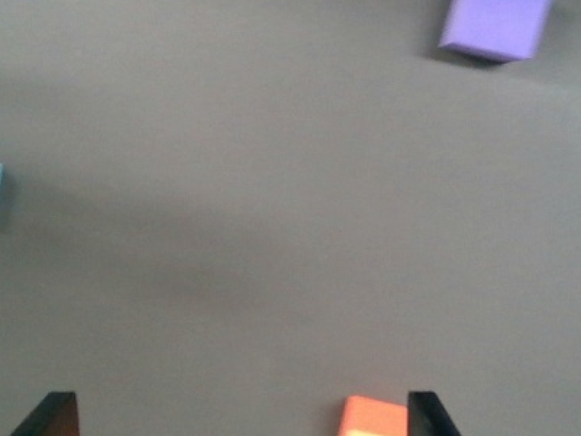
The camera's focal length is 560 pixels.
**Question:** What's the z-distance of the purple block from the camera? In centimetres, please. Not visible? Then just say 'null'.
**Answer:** 44.9cm

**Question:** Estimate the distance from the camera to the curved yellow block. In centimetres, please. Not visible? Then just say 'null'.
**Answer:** null

